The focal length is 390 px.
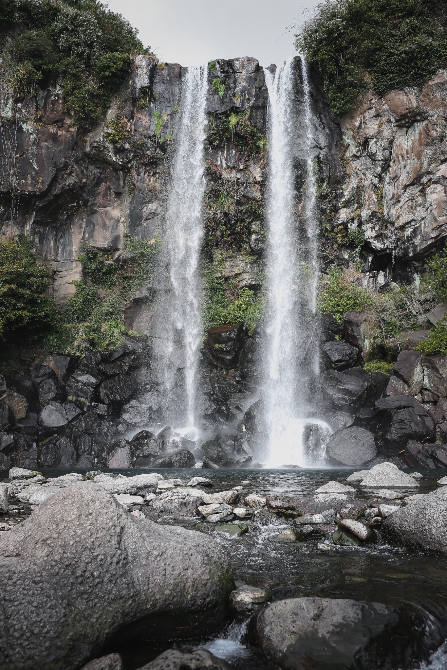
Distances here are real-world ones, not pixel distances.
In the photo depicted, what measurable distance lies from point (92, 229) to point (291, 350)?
14037 millimetres

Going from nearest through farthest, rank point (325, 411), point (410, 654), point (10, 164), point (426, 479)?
1. point (410, 654)
2. point (426, 479)
3. point (325, 411)
4. point (10, 164)

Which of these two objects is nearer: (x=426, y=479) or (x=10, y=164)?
(x=426, y=479)

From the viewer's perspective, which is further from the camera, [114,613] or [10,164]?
[10,164]

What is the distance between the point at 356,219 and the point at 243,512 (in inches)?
799

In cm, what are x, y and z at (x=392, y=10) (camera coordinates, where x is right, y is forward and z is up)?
(940, 2170, 1806)

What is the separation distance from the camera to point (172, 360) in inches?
891

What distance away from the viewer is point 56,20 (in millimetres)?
23219

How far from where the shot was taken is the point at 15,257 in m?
19.4

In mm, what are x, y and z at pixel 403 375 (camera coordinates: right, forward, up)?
(7249, 15703, -1614)

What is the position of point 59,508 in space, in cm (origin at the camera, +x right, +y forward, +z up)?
(-143, 339, -151)

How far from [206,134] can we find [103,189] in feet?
23.1

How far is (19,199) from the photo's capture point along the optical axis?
2173 centimetres

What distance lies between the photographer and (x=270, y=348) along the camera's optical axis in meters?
21.2

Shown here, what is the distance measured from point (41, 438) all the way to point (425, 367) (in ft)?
53.0

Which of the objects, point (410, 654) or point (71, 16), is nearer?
point (410, 654)

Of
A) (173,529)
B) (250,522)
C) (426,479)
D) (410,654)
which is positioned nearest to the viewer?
(410,654)

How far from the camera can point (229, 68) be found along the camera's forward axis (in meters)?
23.4

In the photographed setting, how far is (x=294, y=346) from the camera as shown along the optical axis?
2073 cm

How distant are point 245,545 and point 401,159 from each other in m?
22.0

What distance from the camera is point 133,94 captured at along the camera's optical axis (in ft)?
76.5

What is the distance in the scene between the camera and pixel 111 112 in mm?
23188

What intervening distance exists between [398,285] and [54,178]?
810 inches
